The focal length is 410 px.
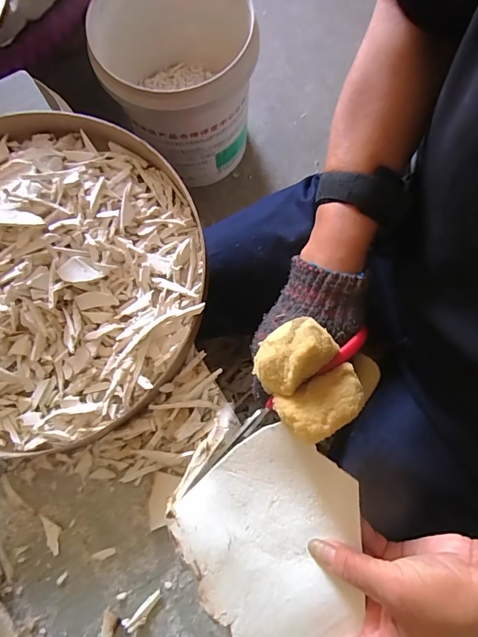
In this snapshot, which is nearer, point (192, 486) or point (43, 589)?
point (192, 486)

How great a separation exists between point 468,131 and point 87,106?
1.03 meters

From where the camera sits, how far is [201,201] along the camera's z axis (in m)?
0.96

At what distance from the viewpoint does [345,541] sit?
0.30 meters

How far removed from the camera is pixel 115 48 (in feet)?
2.55

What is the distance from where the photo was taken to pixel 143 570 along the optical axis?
34.7cm

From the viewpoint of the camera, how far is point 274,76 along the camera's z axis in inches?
40.18

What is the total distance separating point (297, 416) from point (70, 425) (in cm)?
19.7

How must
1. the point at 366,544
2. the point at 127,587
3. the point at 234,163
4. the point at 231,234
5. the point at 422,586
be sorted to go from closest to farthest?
the point at 422,586 → the point at 366,544 → the point at 127,587 → the point at 231,234 → the point at 234,163

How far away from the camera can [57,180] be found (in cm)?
37.3

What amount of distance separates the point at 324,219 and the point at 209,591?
0.918ft

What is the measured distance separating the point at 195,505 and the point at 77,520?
4.76 inches

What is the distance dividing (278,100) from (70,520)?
100.8cm

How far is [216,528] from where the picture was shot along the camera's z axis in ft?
0.99

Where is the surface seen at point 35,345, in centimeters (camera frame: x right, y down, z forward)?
(-17.4, 2.1, 35.2)

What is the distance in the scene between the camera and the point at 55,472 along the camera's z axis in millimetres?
360

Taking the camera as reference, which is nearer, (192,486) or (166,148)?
(192,486)

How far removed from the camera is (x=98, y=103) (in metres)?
1.01

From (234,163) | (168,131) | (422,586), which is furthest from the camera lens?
(234,163)

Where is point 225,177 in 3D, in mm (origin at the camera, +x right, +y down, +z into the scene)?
(-31, -343, 970)

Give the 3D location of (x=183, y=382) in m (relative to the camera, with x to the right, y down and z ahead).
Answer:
(-0.049, 0.054, 0.359)

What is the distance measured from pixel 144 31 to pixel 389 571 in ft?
3.03
